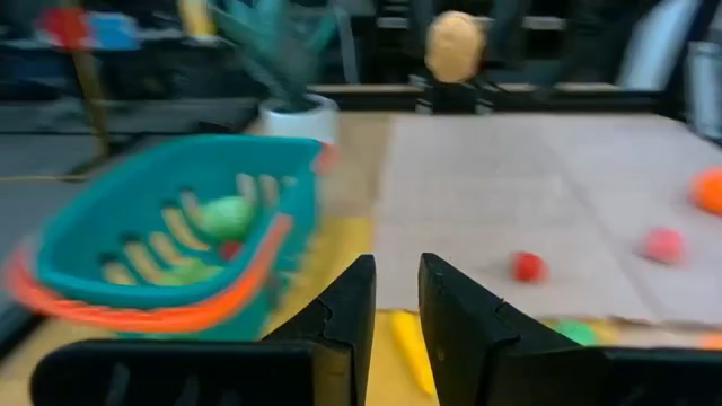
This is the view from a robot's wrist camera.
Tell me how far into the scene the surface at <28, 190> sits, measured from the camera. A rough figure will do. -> About 2.2 m
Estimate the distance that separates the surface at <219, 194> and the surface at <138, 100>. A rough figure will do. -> About 3.8 m
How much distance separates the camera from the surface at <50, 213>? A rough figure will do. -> About 2.0 m
